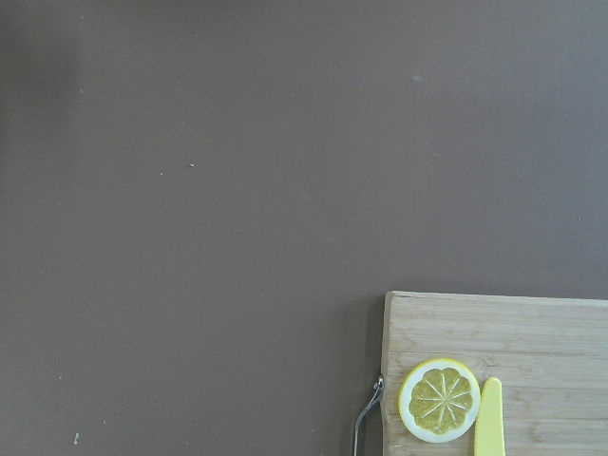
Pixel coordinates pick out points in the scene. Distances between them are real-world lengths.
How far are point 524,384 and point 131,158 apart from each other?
1.056ft

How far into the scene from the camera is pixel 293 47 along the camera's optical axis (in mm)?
319

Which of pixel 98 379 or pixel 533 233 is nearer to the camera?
pixel 98 379

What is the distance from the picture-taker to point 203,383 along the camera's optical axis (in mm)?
313

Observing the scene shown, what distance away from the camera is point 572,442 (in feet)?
1.048

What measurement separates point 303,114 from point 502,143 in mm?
151

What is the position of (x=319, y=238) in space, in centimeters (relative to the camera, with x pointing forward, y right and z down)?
(32.1, 1.1, 0.6)

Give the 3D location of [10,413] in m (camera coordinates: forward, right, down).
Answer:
(0.301, -0.202, 0.126)

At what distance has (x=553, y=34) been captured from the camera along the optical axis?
33.7 cm

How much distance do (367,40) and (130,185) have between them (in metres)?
0.200

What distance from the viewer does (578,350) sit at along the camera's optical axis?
320 millimetres

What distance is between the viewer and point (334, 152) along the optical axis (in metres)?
0.322

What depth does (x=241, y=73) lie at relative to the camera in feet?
1.037

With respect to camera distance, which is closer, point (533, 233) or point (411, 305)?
point (411, 305)

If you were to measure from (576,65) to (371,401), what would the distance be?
0.297 m

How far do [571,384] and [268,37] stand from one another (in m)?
0.333

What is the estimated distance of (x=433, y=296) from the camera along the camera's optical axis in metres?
0.312

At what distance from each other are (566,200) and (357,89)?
0.181 meters

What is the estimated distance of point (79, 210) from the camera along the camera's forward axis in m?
0.306

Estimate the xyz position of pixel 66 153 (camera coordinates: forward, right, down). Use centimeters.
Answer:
(30.5, -16.5, -5.3)

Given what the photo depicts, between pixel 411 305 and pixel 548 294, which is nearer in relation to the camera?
pixel 411 305
